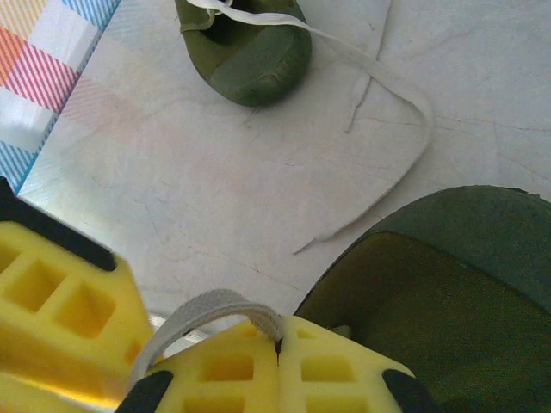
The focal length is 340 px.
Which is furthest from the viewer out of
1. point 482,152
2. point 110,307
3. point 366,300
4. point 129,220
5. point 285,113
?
point 129,220

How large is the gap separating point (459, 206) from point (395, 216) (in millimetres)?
28

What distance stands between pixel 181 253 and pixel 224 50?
0.567ft

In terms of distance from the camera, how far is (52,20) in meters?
0.57

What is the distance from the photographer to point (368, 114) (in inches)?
8.79

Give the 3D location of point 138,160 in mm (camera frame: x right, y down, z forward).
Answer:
(-150, -53, 379)

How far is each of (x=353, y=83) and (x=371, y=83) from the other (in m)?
0.01

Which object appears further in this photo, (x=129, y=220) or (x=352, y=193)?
(x=129, y=220)

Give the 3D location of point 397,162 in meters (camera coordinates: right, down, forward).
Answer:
(0.075, -0.027, 0.202)

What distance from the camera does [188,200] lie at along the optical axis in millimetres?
305

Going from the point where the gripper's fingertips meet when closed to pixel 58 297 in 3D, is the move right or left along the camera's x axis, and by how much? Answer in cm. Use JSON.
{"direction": "left", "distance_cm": 4.9}

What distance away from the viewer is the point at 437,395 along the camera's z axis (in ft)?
0.39

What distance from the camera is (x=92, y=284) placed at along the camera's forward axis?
0.08 m

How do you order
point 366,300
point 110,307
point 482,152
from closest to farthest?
1. point 110,307
2. point 366,300
3. point 482,152

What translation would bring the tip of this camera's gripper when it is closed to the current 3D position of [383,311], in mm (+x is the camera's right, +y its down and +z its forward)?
(47, 10, 54)

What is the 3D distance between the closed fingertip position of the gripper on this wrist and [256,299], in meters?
0.14

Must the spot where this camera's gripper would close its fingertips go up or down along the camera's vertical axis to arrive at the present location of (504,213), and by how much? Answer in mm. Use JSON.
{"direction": "up", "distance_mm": 33}

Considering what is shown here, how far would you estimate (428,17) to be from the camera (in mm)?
219

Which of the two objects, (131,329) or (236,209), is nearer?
(131,329)

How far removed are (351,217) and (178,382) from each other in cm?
16.4

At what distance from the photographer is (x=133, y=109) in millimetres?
422

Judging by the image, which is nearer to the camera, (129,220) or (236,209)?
(236,209)

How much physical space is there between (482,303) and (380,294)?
0.131 ft

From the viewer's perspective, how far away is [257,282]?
23.5cm

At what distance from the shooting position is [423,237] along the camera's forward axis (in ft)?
0.48

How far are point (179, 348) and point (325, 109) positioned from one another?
20.9 cm

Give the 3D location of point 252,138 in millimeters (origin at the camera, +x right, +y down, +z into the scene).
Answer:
(-16, -58, 281)
